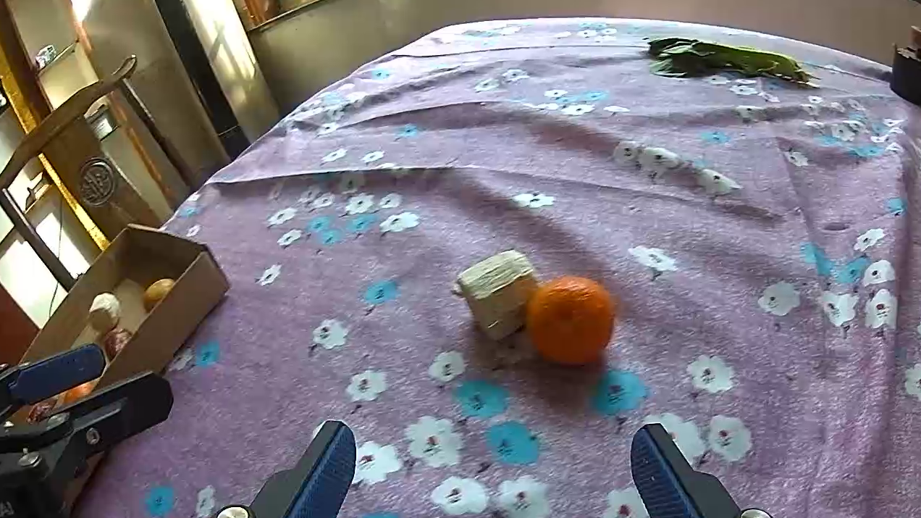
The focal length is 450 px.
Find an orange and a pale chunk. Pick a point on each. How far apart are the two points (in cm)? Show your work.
Orange: pixel (570, 319), depth ~ 17.7 cm
Pale chunk: pixel (501, 293), depth ~ 18.9 cm
Gap in the image plane ~ 3.0 cm
Depth gap = 18.9 - 17.7 = 1.2 cm
Straight-line distance = sqrt(gap in the image plane**2 + depth gap**2) = sqrt(3.0**2 + 1.2**2) = 3.2 cm
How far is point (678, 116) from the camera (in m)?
0.308
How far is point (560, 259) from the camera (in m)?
0.229
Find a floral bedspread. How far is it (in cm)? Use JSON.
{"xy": [750, 214], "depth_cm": 22.3}
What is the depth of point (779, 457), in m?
0.138
